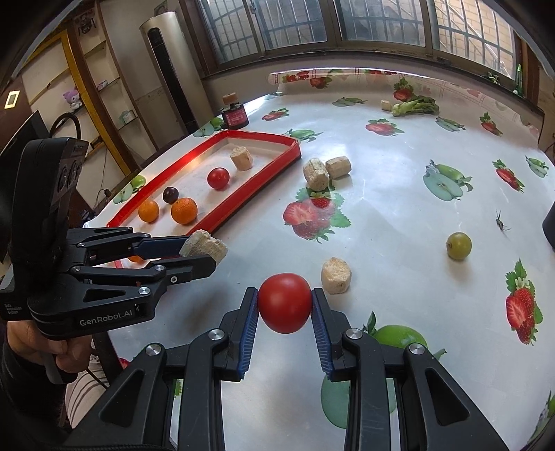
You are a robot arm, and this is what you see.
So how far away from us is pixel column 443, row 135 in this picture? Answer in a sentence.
The distance from the camera to pixel column 443, row 135 is 29.1 cm.

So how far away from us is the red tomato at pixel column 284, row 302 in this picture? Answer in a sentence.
The distance from the camera to the red tomato at pixel column 284, row 302 is 10.5 cm.

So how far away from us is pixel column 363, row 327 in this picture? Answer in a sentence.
The distance from the camera to pixel column 363, row 327 is 14.6 cm.

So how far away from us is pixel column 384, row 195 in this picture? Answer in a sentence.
The distance from the camera to pixel column 384, row 195 is 22.6 cm.

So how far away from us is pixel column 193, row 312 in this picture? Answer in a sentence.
The distance from the camera to pixel column 193, row 312 is 18.3 cm.

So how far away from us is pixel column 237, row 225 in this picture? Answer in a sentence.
The distance from the camera to pixel column 237, row 225 is 24.3 cm.

